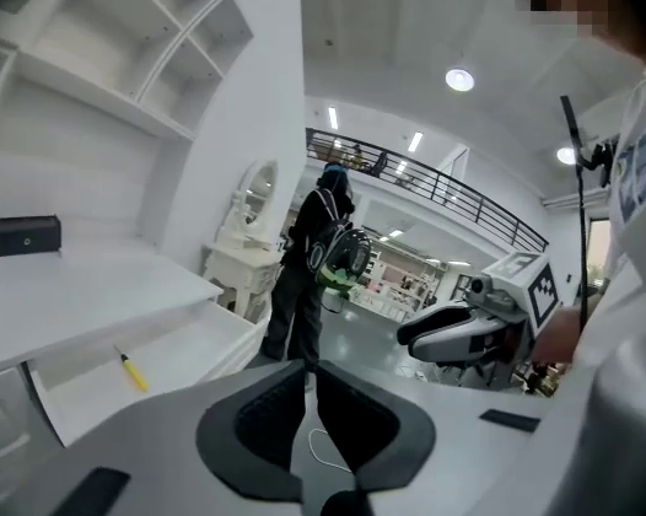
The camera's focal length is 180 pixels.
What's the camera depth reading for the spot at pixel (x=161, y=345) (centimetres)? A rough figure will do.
38
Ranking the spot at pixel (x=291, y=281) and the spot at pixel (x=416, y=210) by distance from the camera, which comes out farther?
spot at pixel (x=416, y=210)
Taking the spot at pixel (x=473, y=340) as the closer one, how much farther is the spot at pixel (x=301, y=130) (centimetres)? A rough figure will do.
175
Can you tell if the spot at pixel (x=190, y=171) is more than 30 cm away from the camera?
Yes.
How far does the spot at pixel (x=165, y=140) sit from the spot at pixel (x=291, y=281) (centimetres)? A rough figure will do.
120
